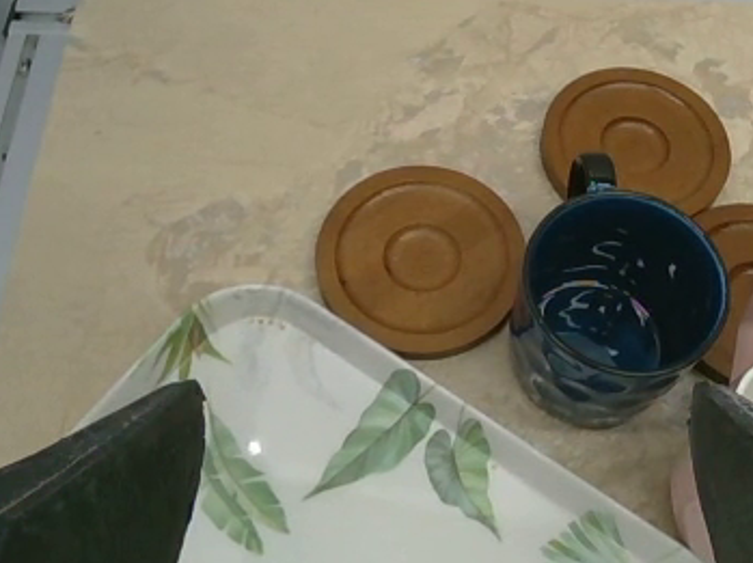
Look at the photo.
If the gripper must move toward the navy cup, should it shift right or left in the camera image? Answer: Right
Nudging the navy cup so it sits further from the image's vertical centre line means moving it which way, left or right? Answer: Right
